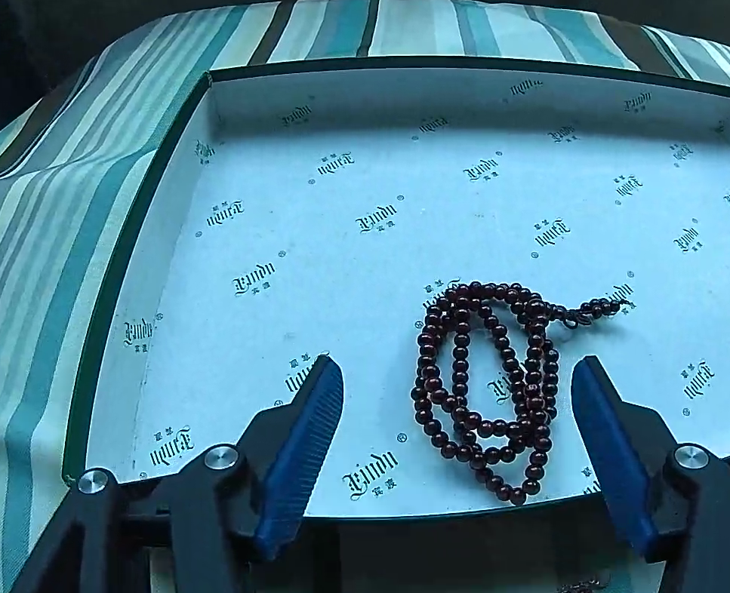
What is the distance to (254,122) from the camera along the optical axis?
24.4 centimetres

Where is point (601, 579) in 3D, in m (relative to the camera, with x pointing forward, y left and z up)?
(0.117, -0.071, -0.096)

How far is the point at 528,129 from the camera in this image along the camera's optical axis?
0.764ft

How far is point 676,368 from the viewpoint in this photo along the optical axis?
0.152m

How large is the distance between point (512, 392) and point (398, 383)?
1.56 inches

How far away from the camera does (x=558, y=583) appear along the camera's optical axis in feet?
0.393

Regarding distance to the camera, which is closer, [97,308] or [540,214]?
[97,308]

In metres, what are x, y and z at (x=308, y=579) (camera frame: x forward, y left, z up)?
(0.129, 0.022, -0.091)

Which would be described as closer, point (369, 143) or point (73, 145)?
point (369, 143)

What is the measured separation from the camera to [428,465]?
14.5 cm

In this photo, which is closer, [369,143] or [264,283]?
[264,283]

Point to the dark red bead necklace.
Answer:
[497, 376]

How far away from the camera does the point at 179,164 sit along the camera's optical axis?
0.680ft

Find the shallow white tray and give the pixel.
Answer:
(383, 119)

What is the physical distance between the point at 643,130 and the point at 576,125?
0.046 meters

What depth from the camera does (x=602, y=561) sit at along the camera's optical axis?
0.121 meters

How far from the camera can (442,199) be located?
208 mm

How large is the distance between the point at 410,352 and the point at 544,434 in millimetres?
57

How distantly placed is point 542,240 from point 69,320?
22.2cm
